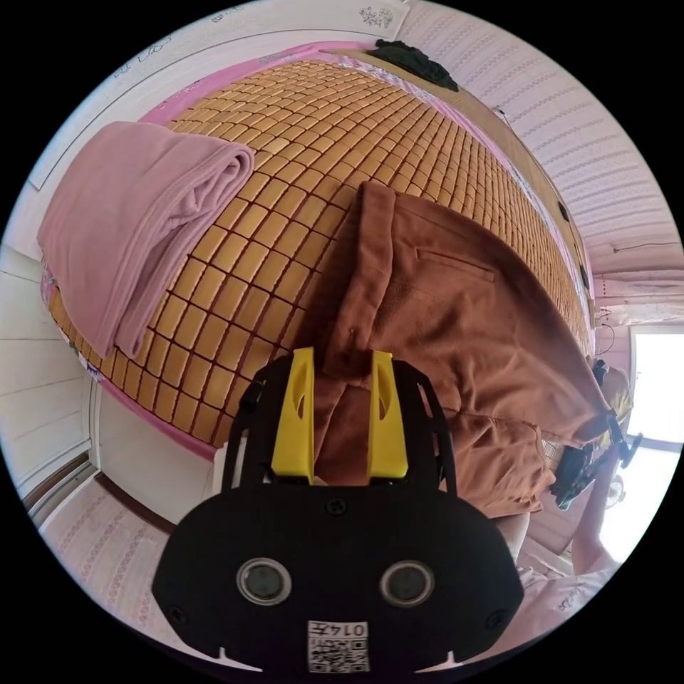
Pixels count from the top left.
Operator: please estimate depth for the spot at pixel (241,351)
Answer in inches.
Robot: Around 7.4 inches.
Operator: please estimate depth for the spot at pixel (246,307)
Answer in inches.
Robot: I'd say 7.4 inches.
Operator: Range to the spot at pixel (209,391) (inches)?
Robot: Roughly 7.0 inches.
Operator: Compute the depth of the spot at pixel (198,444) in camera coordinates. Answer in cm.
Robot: About 17.7 centimeters from the camera.
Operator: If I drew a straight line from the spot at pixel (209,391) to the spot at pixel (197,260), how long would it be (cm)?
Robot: My estimate is 14.1 centimeters.
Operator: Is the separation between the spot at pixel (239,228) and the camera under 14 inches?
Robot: yes
